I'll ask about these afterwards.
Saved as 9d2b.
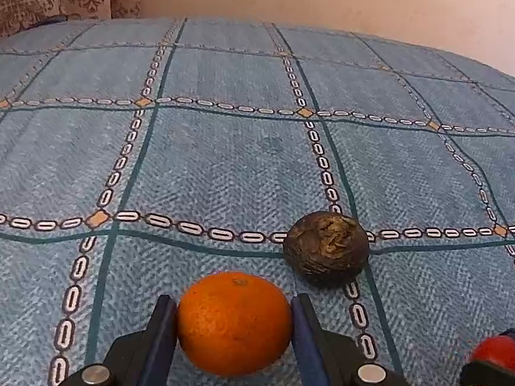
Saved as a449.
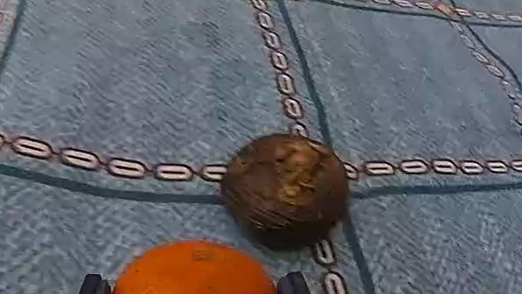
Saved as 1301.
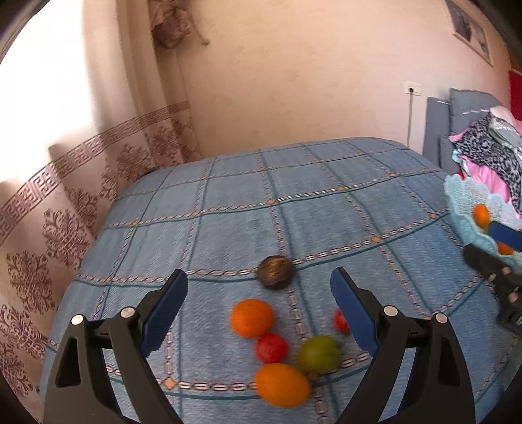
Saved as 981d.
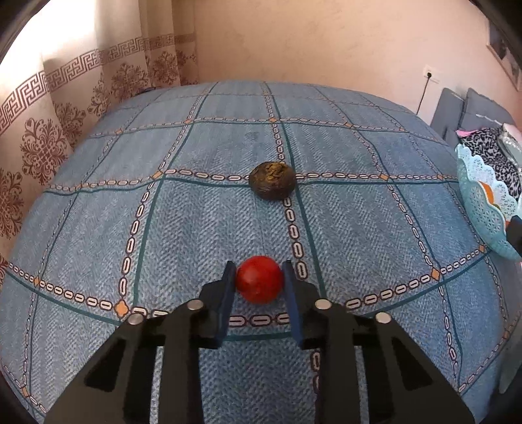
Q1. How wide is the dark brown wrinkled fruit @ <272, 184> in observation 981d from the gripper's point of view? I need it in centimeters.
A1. In reality, the dark brown wrinkled fruit @ <272, 184> in observation 981d is 4.1cm wide.

